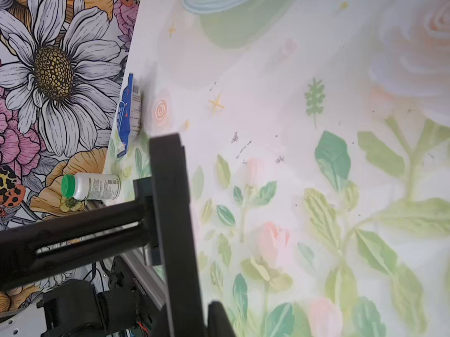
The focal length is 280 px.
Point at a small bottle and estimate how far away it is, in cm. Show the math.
Pixel: (84, 186)
Edge pixels: (61, 186), (120, 186)
Span in the image = 120 - 61 = 59 px
Physical span ≈ 11.0 cm
Depth = focal length × physical span / span in the image = 280 × 11.0 / 59 = 52.2 cm
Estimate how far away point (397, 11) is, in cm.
23.3
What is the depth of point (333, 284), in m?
0.253
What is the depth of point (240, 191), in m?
0.342
